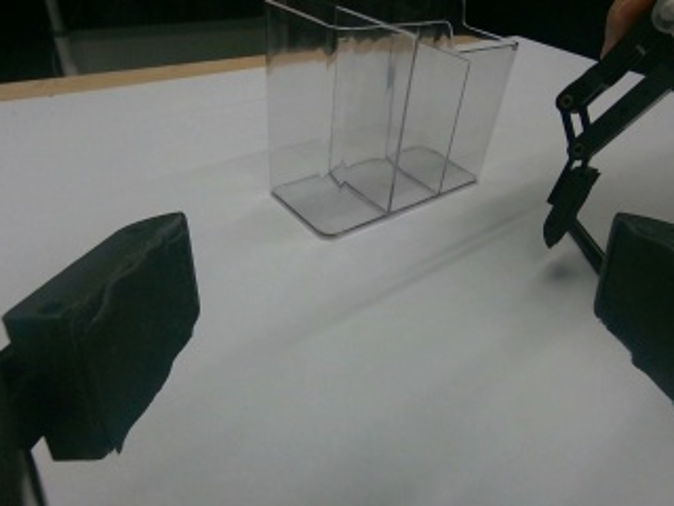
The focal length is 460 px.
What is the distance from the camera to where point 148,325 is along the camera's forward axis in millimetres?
80

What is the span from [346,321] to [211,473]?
77mm

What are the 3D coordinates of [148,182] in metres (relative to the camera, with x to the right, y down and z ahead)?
(-0.108, -0.041, 0.270)

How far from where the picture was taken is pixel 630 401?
0.17 meters

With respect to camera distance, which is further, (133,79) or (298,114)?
(133,79)

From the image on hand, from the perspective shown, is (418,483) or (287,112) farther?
(287,112)

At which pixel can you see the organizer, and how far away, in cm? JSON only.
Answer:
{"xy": [384, 117], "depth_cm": 21.1}

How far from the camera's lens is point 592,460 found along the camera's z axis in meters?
0.15

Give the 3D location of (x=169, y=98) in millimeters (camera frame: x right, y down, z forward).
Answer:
(-132, -123, 370)

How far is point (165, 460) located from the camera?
0.468ft

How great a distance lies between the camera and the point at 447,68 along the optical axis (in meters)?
0.22

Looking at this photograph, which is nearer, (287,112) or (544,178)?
(287,112)

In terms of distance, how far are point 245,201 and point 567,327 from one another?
0.18 meters

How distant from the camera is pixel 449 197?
28.0 cm

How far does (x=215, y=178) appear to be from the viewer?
0.912ft

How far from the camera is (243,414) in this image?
157 millimetres

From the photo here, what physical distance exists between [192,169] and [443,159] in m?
0.15

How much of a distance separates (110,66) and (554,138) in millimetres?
1541
